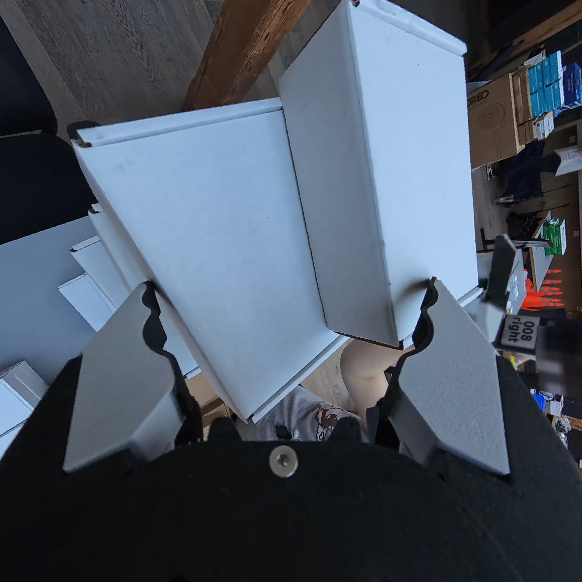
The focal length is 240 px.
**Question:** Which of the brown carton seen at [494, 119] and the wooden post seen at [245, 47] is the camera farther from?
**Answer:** As for the brown carton seen at [494, 119] and the wooden post seen at [245, 47], the farther away is the brown carton.

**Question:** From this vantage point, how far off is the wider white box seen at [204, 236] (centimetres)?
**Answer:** The wider white box seen at [204, 236] is at a depth of 11.9 centimeters.

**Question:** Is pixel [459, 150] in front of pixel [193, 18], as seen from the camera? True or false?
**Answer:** True

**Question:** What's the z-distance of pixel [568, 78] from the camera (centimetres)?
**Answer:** The depth of pixel [568, 78] is 241.8 centimeters.

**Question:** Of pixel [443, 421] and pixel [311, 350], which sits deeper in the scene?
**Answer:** Of pixel [443, 421] and pixel [311, 350], the one with the larger depth is pixel [311, 350].

